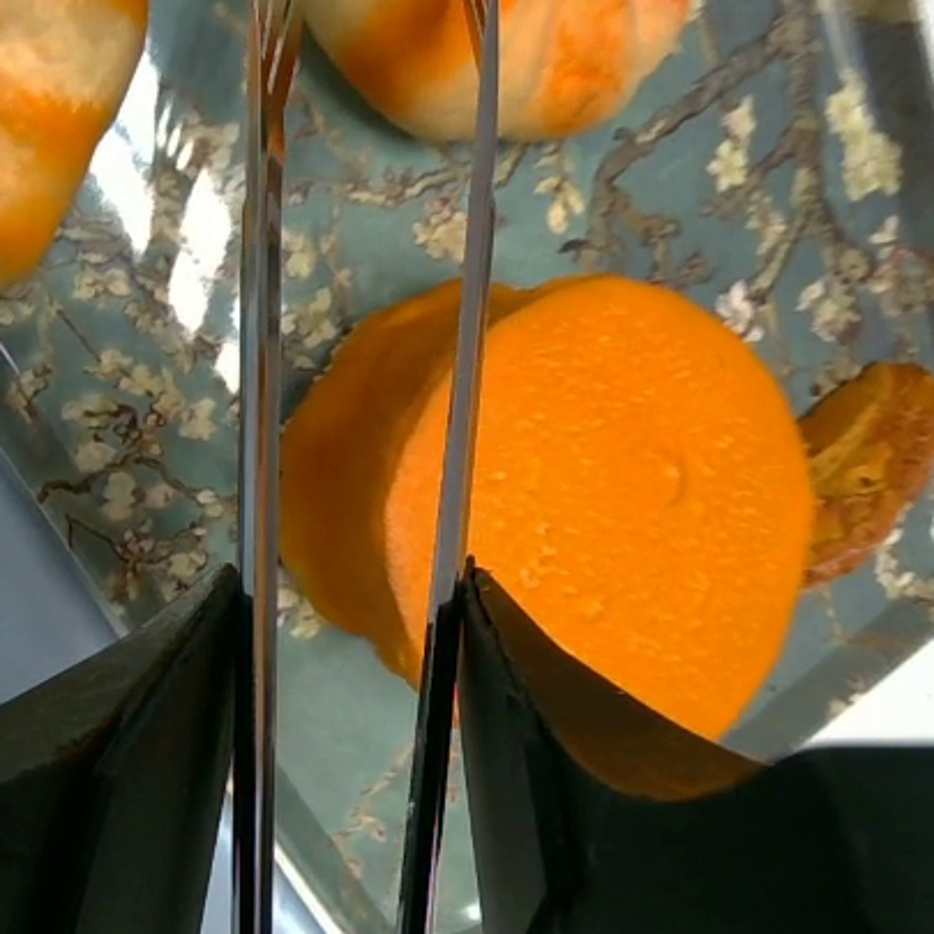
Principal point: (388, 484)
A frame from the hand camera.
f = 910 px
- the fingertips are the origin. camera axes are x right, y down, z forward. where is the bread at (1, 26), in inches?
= (-2.9, -4.3, 1.3)
